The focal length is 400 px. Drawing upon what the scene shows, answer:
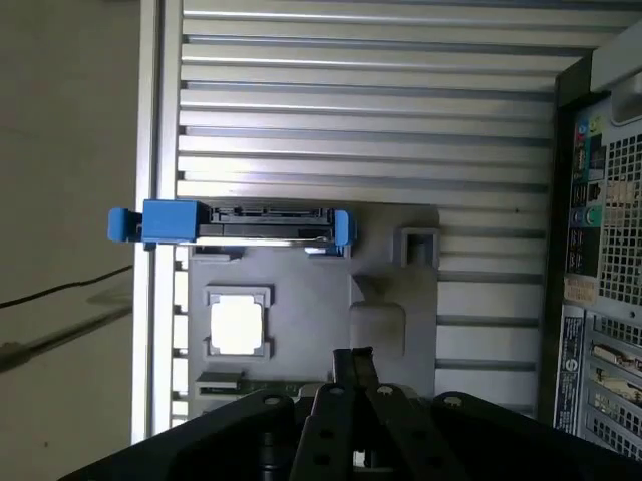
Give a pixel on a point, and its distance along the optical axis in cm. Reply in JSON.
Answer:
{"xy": [350, 356], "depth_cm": 14.6}

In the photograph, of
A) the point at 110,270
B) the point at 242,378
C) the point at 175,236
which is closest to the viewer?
the point at 175,236

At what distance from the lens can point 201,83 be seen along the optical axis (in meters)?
0.355

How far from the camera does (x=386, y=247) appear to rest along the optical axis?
346mm

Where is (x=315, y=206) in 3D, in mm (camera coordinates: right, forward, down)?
(-4, 348, -34)

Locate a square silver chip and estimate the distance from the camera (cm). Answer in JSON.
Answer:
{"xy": [239, 326], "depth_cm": 33.4}

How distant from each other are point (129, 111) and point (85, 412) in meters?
0.937

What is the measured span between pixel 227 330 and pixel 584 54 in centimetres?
39.0

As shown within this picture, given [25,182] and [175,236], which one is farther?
[25,182]

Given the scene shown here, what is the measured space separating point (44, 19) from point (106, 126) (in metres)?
0.391

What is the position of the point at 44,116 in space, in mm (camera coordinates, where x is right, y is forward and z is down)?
(-852, 1213, -400)

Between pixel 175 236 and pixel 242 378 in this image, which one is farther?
pixel 242 378

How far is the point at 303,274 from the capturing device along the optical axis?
344 mm

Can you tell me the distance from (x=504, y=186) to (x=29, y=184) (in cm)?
137.5

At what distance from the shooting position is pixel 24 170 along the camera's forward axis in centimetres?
121.4

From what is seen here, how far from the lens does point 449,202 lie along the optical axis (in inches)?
13.74

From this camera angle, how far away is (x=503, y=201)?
1.144 feet

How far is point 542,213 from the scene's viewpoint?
0.349 m

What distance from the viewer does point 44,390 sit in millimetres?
1216
